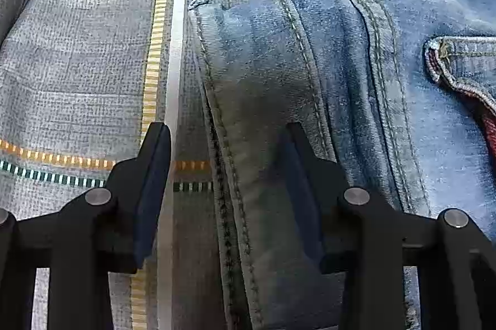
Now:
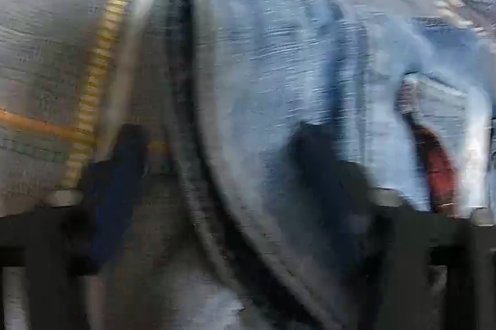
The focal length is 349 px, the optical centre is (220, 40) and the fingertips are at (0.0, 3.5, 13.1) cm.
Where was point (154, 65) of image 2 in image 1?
[196, 94]
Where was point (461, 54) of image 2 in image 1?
out of view
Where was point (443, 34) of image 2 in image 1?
out of view
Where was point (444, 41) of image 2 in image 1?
out of view
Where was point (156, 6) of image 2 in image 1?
[188, 46]
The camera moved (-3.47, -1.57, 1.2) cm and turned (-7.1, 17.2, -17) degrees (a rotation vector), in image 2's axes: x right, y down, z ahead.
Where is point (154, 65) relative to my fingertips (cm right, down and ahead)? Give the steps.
Match in image 1: (196, 94)
Lens distortion: small
Corrected for the turn = (196, 94) rotated by (7.1, -17.2, 17) degrees = (78, 27)
Parallax in x = 78 - 154 = -76 px
Pixels from centre = 78 - 220 = -142 px
Depth = (focal length * move right - pixels from centre * move ahead) / parallax = (349 * (-3.47) - (-142) * 1.2) / (-76) = (-1211.03 - (-170.4)) / (-76) = -1040.63 / (-76) = 13.7 cm
Right of the camera = (x - centre x) * depth / focal length = (154 - 220) * 13.7 / 349 = -2.6 cm
Down from the camera = (y - centre y) * depth / focal length = (65 - 40) * 13.7 / 349 = 1.0 cm
From the fingertips = (right, down, depth) - fingertips = (-2.6, 1.0, 13.7) - (0.0, 3.5, 13.1) = (-2.6, -2.5, 0.6) cm
Between the fingers? no
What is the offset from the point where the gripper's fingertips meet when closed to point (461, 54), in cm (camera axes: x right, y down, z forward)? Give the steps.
Match in image 1: out of view, so can't triangulate
Depth by eye ~ 20.8 cm
Right of the camera ~ 17.4 cm
Down from the camera ~ 1.0 cm
From the fingertips = (right, down, depth) - fingertips = (17.4, 1.0, 20.8) - (0.0, 3.5, 13.1) = (17.4, -2.5, 7.7) cm
Between the fingers? no
